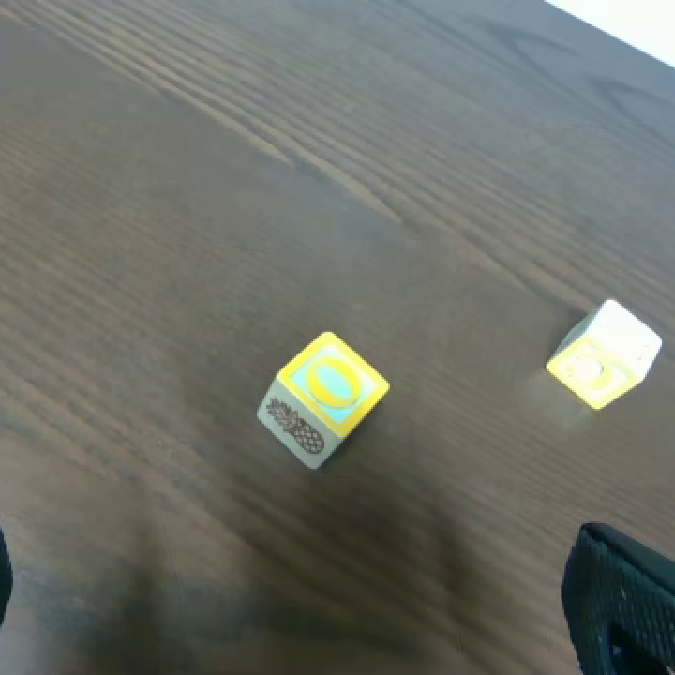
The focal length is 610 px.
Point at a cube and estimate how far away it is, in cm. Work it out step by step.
Location: (329, 387)
Endpoints: (281, 440), (357, 355)
Apparent size = √((357 - 281)² + (440 - 355)²) = 114 px
Real size ≈ 4.0 cm
Distance from the camera = focal length · real size / apparent size = 610 · 4.0 / 114 = 21.4 cm
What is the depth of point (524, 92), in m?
0.405
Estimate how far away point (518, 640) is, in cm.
20.1
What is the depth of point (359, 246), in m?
0.282
